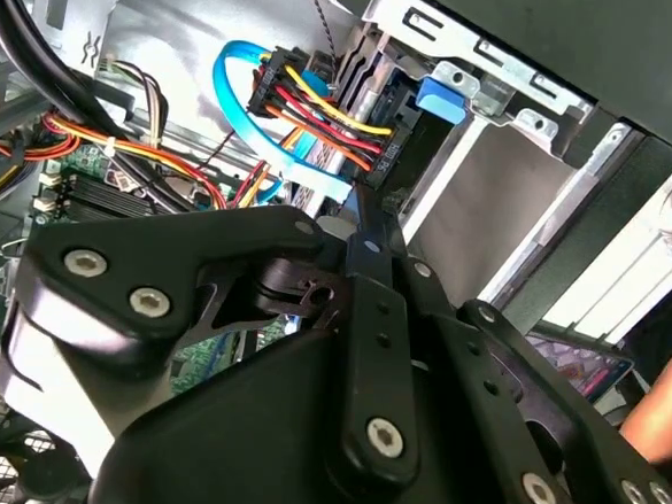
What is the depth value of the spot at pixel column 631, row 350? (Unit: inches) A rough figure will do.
About 18 inches
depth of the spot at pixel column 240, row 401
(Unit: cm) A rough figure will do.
About 7 centimetres
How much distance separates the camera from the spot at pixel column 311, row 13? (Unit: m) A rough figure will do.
About 0.28 metres
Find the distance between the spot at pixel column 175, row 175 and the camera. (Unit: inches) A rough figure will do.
About 12 inches
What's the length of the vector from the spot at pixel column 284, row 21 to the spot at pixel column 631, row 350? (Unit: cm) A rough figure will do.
About 45 centimetres
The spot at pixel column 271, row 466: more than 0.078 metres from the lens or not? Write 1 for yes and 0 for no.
0
